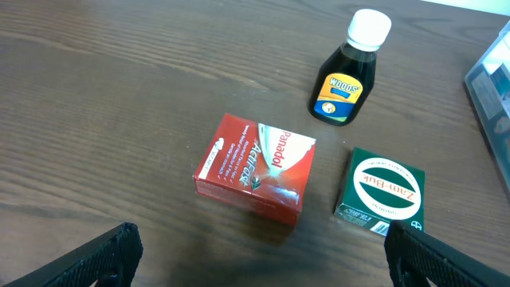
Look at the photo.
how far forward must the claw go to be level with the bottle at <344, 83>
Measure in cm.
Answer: 16.8 cm
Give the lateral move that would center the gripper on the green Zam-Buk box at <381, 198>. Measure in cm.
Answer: Right 10.0 cm
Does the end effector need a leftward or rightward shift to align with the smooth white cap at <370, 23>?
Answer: Right
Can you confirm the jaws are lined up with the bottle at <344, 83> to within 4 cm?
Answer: Nope
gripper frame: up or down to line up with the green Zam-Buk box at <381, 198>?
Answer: Down
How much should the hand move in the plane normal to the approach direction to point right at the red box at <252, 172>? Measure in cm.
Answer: Left 0.3 cm and down 3.8 cm
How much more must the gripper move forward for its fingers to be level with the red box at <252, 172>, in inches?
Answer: 4.0 in
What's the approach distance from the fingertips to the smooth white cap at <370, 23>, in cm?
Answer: 15.3 cm
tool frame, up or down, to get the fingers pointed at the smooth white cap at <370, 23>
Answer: Up
